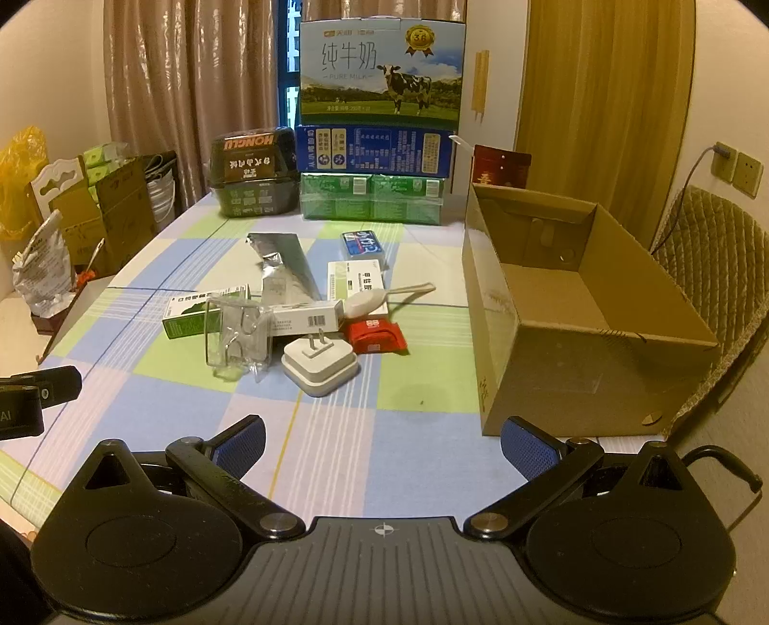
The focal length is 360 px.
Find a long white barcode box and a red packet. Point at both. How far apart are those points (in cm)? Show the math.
Long white barcode box: at (292, 319), depth: about 36.5 cm
Red packet: at (369, 335), depth: about 38.8 cm
Offset in the image plane: about 8.1 cm
Depth offset = 38.8 - 36.5 = 2.3 cm
Straight-line distance = sqrt(offset in the image plane^2 + depth offset^2) = sqrt(8.1^2 + 2.3^2) = 8.4 cm
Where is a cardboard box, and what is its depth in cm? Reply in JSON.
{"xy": [366, 70], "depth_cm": 47.7}
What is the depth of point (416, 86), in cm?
48.9
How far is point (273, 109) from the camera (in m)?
1.32
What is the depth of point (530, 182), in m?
0.78
